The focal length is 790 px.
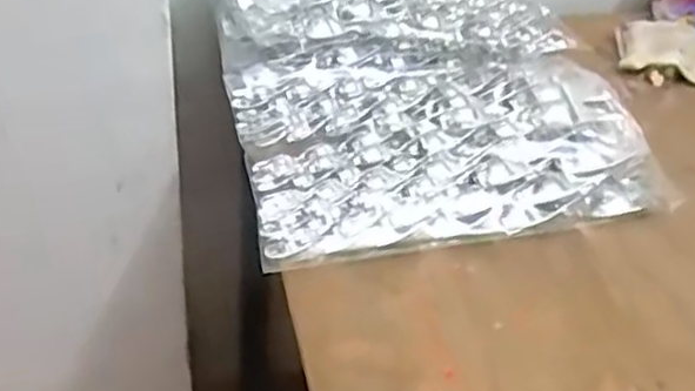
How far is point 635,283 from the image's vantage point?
543 mm

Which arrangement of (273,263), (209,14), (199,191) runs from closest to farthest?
(273,263) < (209,14) < (199,191)

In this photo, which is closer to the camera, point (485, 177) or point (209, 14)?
point (485, 177)

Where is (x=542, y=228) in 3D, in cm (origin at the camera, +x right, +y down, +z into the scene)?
(13.8, 2.3, 57.0)

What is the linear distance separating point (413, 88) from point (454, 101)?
0.042 metres

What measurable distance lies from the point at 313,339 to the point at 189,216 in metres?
0.606

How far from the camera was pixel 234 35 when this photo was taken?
70.7 cm

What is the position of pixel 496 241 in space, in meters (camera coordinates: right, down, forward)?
(0.104, 0.032, 0.559)

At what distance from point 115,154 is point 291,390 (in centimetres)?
54.5

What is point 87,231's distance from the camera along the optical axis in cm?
79.2

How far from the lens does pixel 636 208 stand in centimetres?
59.2

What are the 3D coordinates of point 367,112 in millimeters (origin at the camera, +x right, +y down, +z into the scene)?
(16, -66, 623)

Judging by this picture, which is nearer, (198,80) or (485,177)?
(485,177)

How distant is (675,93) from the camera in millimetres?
776

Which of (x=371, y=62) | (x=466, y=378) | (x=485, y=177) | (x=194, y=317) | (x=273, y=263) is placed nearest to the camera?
(x=466, y=378)

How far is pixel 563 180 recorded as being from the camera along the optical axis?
591 millimetres

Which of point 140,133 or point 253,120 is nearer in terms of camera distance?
point 253,120

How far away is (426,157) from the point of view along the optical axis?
0.597 m

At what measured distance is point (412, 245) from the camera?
1.785 ft

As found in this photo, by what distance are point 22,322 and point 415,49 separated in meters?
0.522

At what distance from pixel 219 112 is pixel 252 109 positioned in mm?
307

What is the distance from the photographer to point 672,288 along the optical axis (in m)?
0.545

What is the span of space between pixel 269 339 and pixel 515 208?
2.119ft
